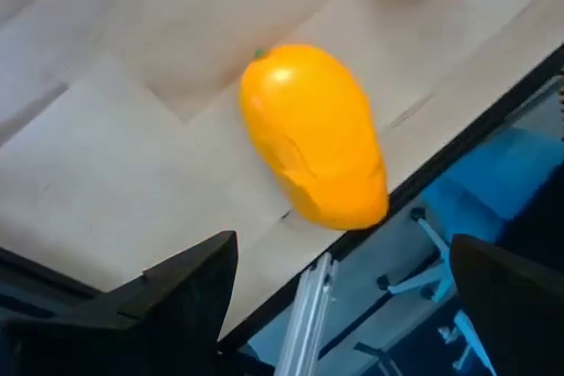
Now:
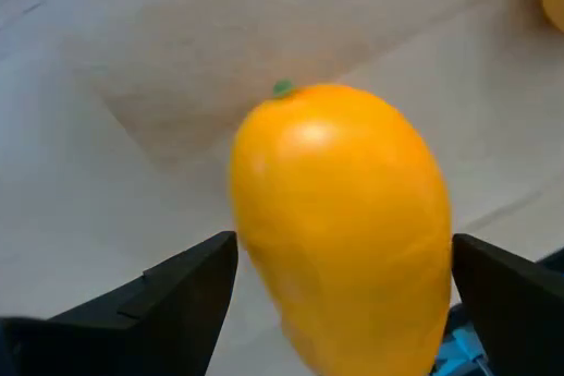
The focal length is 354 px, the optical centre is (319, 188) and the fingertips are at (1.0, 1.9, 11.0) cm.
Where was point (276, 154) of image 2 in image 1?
[264, 90]
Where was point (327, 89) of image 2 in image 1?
[286, 48]
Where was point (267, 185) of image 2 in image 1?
[262, 107]
